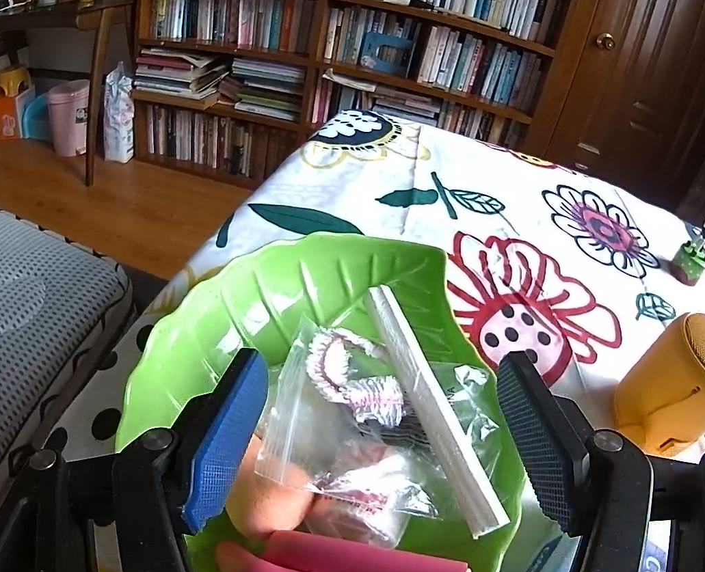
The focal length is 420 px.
1. What depth would a depth sensor at the camera report for pixel [150, 198]? I need it in millimetres. No need to be exact. Leave out the unit.
1510
2. Based on this photo, what's the distance between pixel [287, 453] and pixel [40, 151]? I need it in millimetres. No need to be exact. Leave out the unit.
2269
3. Out of pixel [653, 251] and pixel [287, 453], which one is the farther away?
pixel [653, 251]
